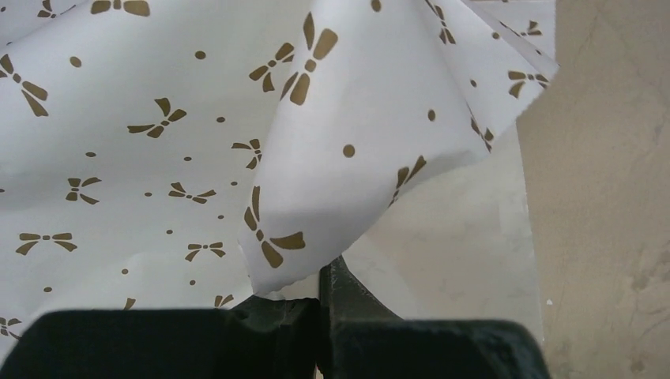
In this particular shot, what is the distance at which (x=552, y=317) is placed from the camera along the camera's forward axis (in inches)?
11.67

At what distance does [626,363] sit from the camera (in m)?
0.306

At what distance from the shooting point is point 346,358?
1.21 inches

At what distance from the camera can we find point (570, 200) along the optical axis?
0.279 metres

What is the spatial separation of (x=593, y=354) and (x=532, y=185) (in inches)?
6.73

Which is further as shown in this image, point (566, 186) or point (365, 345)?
point (566, 186)

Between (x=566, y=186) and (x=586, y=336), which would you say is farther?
(x=586, y=336)

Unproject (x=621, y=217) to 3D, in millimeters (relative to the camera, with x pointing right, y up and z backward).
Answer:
(237, -20, -282)

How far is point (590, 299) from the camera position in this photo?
0.966 ft

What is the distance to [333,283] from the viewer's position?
95 millimetres

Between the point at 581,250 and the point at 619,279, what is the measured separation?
45mm

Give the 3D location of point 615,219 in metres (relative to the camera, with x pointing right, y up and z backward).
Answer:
(0.232, -0.022, -0.283)

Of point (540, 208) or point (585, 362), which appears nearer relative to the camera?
point (540, 208)

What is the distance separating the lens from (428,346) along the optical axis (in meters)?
0.031

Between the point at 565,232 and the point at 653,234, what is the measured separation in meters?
0.077

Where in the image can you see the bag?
(158, 158)

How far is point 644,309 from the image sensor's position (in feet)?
0.975
